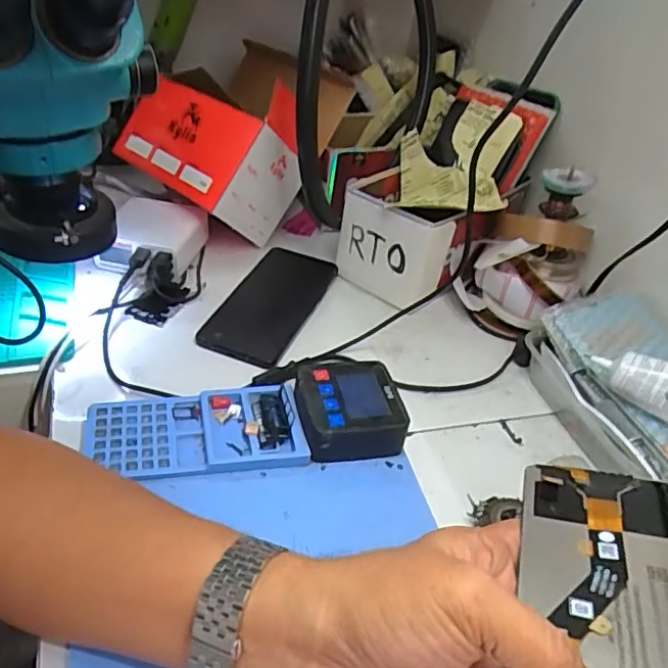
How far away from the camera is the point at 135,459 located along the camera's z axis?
375 millimetres

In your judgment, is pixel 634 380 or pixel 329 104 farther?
pixel 329 104

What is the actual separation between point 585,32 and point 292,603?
1.894 feet

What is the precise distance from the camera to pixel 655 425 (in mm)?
438

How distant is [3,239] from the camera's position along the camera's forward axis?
40.8 cm

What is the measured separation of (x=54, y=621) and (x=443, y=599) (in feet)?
0.61

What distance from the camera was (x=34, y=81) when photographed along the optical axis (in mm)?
312

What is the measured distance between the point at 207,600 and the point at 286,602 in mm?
34

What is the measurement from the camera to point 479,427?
461 mm

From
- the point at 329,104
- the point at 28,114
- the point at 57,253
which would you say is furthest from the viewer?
the point at 329,104

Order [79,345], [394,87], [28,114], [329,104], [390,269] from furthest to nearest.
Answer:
1. [394,87]
2. [329,104]
3. [390,269]
4. [79,345]
5. [28,114]

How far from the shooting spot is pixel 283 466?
0.39 metres

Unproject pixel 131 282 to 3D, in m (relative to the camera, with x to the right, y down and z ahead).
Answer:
(-0.186, -0.047, 0.519)

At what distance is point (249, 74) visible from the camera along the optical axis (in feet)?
2.32

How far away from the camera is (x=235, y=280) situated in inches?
21.89

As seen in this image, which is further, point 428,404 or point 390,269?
point 390,269

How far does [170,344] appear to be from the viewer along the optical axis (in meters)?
0.48

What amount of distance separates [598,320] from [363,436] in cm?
23.3

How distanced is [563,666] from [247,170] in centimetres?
46.6

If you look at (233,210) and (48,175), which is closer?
(48,175)

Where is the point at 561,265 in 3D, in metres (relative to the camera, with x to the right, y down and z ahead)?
(0.198, -0.059, 0.549)

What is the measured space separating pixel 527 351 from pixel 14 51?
41.9 centimetres

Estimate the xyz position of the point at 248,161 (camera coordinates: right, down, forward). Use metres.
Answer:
(-0.081, -0.157, 0.544)
